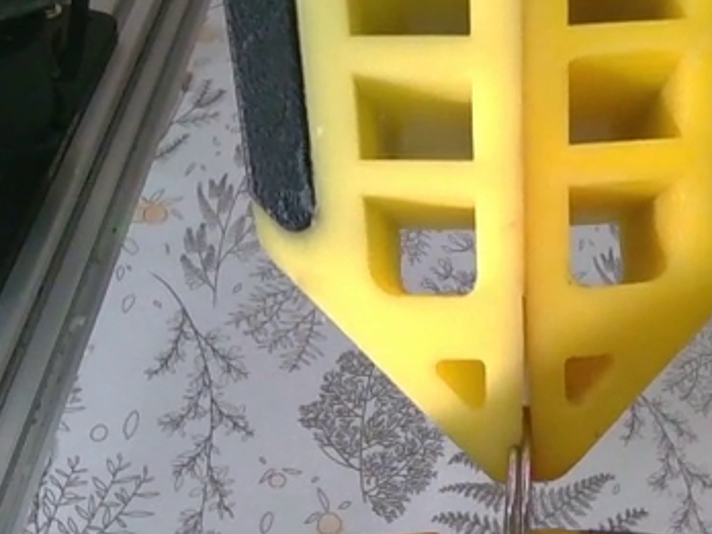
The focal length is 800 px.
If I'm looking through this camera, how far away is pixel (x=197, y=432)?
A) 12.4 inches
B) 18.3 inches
A
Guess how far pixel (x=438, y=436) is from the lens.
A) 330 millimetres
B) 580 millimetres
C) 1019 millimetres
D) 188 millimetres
A
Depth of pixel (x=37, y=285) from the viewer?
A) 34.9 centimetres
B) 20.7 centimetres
A
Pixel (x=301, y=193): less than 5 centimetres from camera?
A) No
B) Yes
A
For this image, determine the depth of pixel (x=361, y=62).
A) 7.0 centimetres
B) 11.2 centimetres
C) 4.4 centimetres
A
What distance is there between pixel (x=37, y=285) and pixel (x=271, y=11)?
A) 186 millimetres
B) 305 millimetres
B
